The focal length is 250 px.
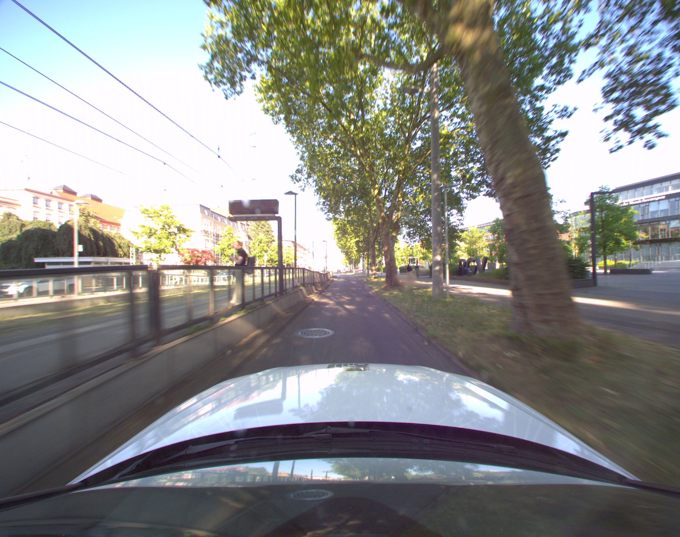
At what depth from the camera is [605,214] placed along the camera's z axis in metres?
21.9

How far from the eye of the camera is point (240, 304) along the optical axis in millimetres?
5316

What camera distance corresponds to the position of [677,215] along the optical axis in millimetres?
43083

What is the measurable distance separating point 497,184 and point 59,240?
158 feet

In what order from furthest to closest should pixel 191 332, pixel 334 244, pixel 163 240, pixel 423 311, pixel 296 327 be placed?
pixel 334 244 → pixel 163 240 → pixel 423 311 → pixel 296 327 → pixel 191 332

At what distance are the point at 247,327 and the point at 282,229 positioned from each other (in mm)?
4436

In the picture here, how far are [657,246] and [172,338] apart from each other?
7227 cm

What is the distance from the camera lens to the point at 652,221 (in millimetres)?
46070

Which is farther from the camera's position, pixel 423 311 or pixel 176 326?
pixel 423 311

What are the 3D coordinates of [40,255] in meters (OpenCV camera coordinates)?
(-37.88, -1.37, 31.67)

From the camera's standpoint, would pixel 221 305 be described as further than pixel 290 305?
No

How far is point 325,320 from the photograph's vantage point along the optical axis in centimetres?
762

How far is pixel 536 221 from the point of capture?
12.3ft

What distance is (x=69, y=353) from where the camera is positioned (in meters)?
2.05

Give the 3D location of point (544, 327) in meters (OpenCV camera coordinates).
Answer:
(2.84, 0.85, 3.63)

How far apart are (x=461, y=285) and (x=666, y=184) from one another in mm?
66486

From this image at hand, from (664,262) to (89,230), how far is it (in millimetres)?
79846

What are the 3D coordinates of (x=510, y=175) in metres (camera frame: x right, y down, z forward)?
(2.50, -1.36, 3.84)

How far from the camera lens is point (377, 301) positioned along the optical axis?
40.4ft

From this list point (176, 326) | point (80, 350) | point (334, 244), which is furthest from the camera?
point (334, 244)

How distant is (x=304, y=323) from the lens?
23.9 ft

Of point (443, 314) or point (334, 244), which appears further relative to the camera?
point (334, 244)

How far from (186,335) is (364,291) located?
14661 mm
